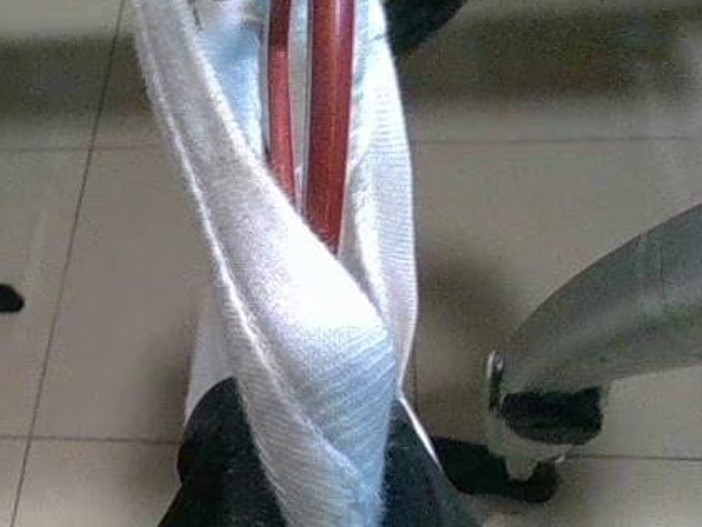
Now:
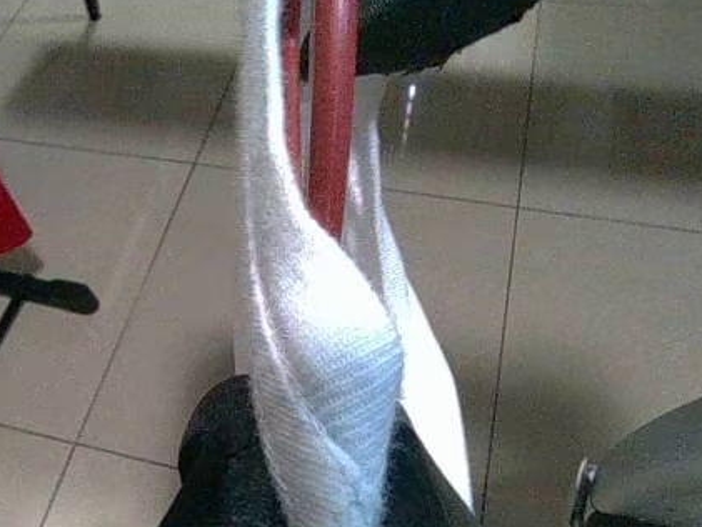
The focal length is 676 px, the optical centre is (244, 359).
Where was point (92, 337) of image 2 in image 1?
[24, 334]
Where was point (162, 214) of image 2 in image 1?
[68, 203]
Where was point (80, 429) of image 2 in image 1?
[31, 424]
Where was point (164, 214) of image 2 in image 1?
[70, 203]
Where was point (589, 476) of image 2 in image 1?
[497, 366]
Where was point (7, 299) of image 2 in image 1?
out of view
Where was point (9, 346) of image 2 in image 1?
out of view
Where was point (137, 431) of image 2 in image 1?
[87, 415]
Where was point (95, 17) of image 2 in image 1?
out of view
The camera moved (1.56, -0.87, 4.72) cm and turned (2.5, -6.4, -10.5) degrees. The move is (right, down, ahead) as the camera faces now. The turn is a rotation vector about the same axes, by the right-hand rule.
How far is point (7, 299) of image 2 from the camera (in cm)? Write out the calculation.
Match in image 1: out of view, so can't triangulate
Depth by eye ≈ 107.0 cm
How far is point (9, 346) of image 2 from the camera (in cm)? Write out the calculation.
Match in image 1: out of view, so can't triangulate
Depth by eye ≈ 102.9 cm
